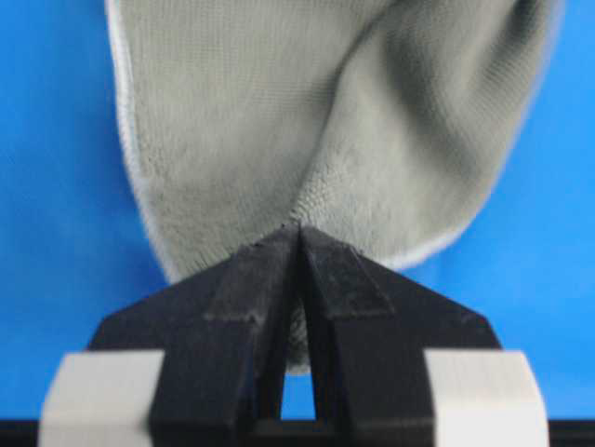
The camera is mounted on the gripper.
<question>Please tell me the depth of pixel column 52, row 358 as seen from the camera. Measure in cm.</question>
<answer>Along the camera's viewing axis, pixel column 52, row 358 is 22 centimetres out.</answer>
<question>Depth estimate for pixel column 591, row 372, please. Measure in cm.</question>
<answer>The distance between the lens and pixel column 591, row 372 is 25 centimetres.</answer>
<question>What's the camera's distance to pixel column 568, row 358 (cm)?</question>
<answer>From where the picture was taken, pixel column 568, row 358 is about 25 centimetres away.</answer>
<question>How far away from the viewer does pixel column 19, row 47 sit (cm)?</question>
<answer>The camera's distance to pixel column 19, row 47 comes out to 23 centimetres.</answer>
<question>How far off is pixel column 54, row 26 from whoever took this picture (cm)?</question>
<answer>From the viewpoint of this photo, pixel column 54, row 26 is 23 centimetres away.</answer>
<question>What's the camera's distance to pixel column 483, row 273 (cm)?</question>
<answer>The distance between the lens and pixel column 483, row 273 is 25 centimetres.</answer>
